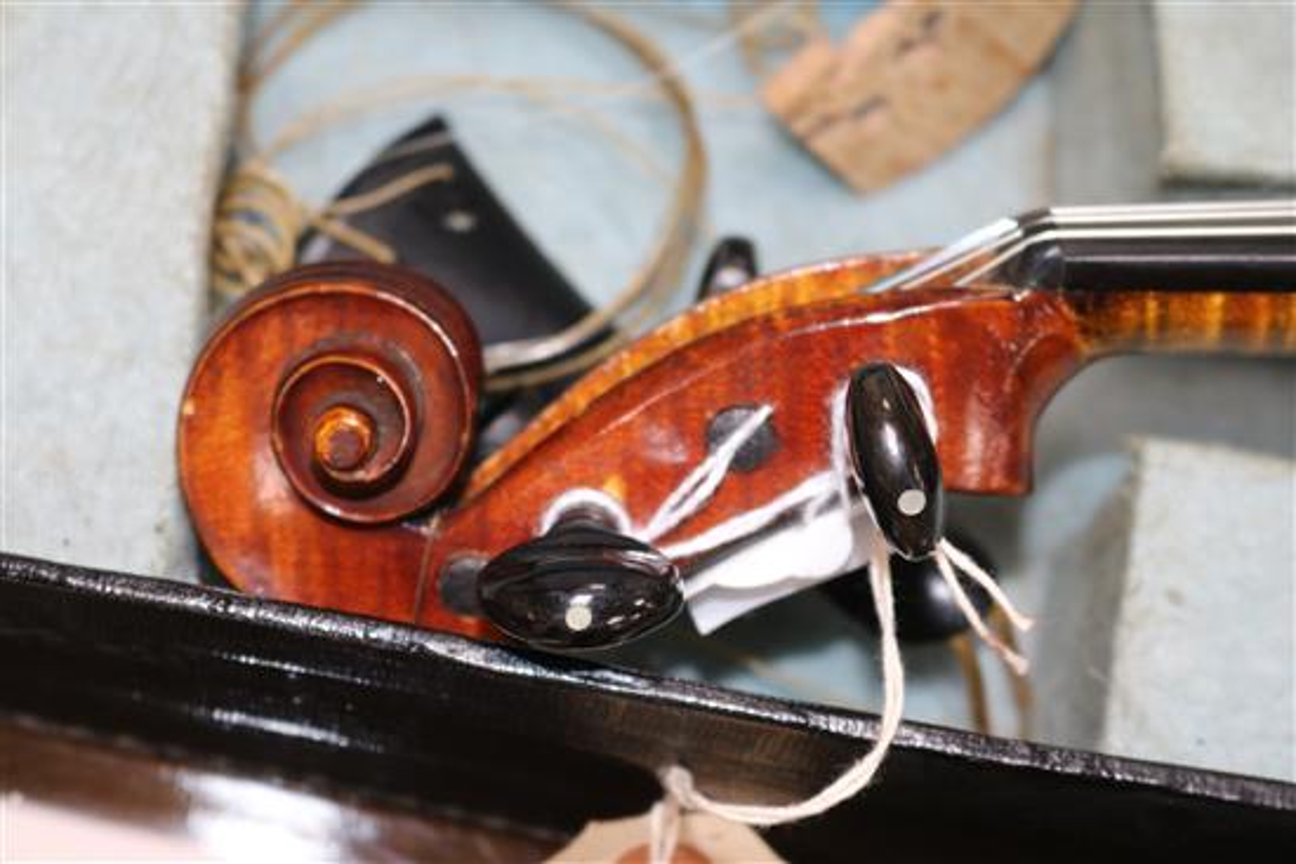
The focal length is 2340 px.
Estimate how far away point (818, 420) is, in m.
0.295
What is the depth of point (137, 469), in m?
0.326
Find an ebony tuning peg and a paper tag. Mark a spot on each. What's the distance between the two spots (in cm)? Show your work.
Ebony tuning peg: at (580, 587), depth ≈ 27.1 cm
Paper tag: at (774, 568), depth ≈ 29.7 cm
Gap in the image plane ≈ 2.4 cm
Depth gap = 29.7 - 27.1 = 2.6 cm
Distance = sqrt(gap in the image plane^2 + depth gap^2) = sqrt(2.4^2 + 2.6^2) = 3.5 cm
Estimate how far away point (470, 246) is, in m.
0.385
